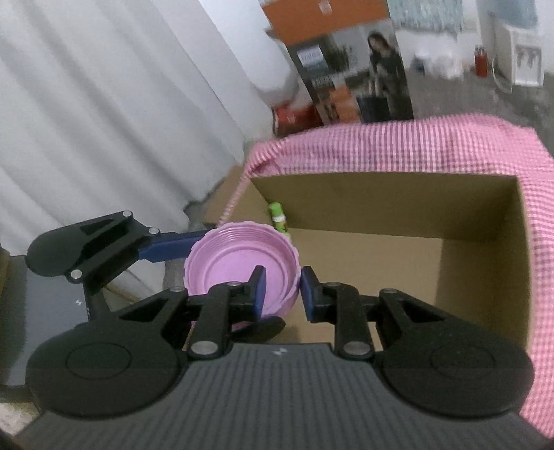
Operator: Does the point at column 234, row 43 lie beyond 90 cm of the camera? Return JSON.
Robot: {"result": true}
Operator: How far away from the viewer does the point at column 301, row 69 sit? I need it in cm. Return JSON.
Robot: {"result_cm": 95.8}
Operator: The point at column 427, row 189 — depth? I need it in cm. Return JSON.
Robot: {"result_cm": 23.4}
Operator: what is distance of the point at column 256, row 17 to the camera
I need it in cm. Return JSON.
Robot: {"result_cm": 126.9}
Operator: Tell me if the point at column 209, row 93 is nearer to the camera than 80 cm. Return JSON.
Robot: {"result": false}
